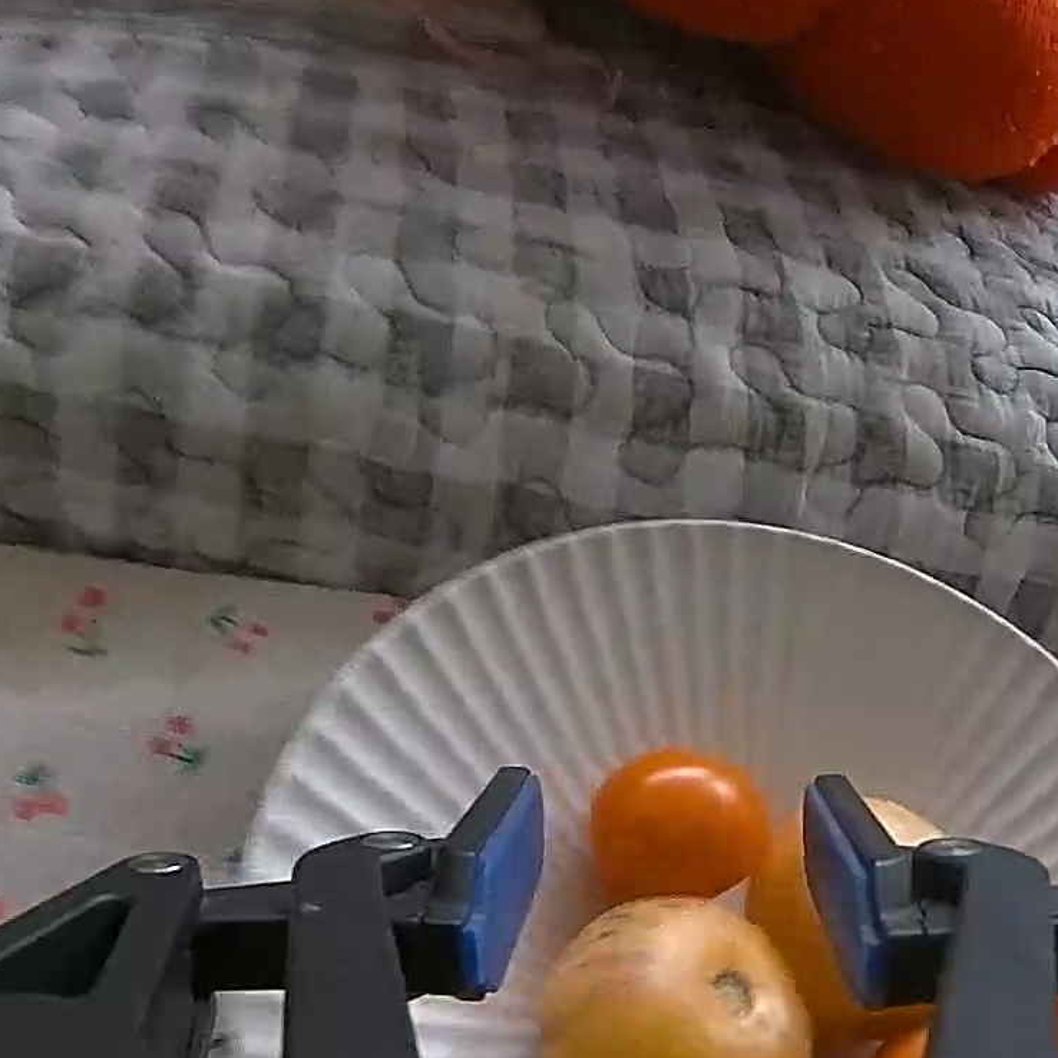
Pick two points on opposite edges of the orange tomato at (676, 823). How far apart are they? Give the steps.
Real size ≈ 3.5 cm
Opposite edges: (589, 826), (767, 820)
Apparent size = √((767 - 589)² + (826 - 820)²) = 178 px
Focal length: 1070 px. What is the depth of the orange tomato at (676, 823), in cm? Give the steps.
Distance from the camera = focal length × real size / apparent size = 1070 × 3.5 / 178 = 21.0 cm
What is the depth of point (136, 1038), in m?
0.063
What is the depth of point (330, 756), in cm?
18.0
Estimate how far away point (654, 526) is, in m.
0.237
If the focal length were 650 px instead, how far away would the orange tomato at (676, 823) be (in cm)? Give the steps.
Distance from the camera = focal length × real size / apparent size = 650 × 3.5 / 178 = 12.8 cm
